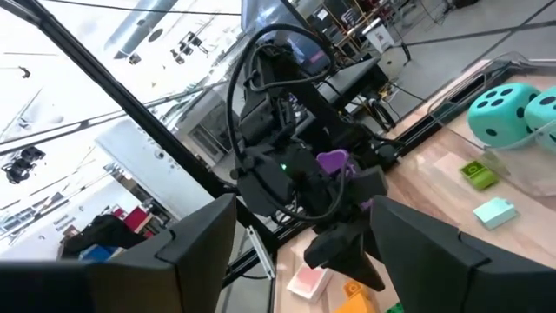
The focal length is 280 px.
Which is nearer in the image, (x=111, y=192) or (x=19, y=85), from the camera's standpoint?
(x=19, y=85)

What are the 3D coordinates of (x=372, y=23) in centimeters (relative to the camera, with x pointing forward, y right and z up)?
(489.5, 164.3, 233.2)

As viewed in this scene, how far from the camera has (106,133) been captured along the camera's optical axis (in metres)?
3.809

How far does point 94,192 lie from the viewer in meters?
4.149

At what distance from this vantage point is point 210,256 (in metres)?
0.078

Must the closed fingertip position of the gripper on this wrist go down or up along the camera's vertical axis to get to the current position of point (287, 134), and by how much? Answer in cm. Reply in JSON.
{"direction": "up", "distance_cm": 4.7}

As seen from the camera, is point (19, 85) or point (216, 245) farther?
point (19, 85)

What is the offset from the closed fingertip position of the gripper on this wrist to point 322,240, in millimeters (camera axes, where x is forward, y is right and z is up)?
(190, 37, -69)

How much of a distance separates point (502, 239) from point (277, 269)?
0.491 metres

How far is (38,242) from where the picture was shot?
3.728 meters

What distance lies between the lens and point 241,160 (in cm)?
31.4

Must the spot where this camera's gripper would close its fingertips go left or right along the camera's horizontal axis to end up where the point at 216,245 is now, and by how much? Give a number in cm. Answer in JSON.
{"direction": "left", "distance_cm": 2.8}

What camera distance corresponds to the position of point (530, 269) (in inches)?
2.21

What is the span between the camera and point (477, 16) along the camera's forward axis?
346.2cm

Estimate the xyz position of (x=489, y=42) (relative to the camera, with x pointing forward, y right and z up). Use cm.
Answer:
(276.3, 209.1, 114.1)

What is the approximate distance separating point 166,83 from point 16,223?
2716 millimetres

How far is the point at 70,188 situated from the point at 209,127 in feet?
7.287

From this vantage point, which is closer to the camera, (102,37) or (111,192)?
(102,37)

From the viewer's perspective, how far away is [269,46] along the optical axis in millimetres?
489

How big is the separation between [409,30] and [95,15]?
16.324 ft

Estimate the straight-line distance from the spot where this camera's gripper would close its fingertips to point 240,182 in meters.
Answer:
0.214

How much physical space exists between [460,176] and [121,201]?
4692 mm

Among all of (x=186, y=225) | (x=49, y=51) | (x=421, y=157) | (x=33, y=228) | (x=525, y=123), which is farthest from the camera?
(x=33, y=228)

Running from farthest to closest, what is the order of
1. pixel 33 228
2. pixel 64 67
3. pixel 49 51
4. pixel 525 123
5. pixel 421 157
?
pixel 33 228, pixel 64 67, pixel 49 51, pixel 421 157, pixel 525 123

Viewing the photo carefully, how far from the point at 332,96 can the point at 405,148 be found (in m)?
0.515

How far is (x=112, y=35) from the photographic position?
128.07 inches

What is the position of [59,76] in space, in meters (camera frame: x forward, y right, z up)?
(3.422, -2.678, 0.998)
